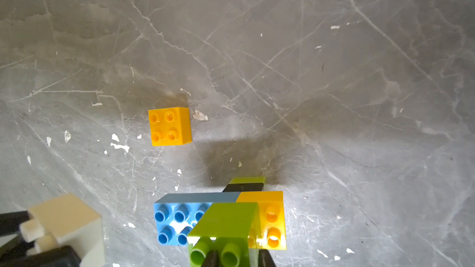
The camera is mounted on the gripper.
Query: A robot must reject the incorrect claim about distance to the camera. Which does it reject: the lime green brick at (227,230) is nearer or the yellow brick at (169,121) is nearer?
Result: the yellow brick is nearer
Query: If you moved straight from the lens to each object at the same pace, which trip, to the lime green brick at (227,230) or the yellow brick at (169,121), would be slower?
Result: the yellow brick
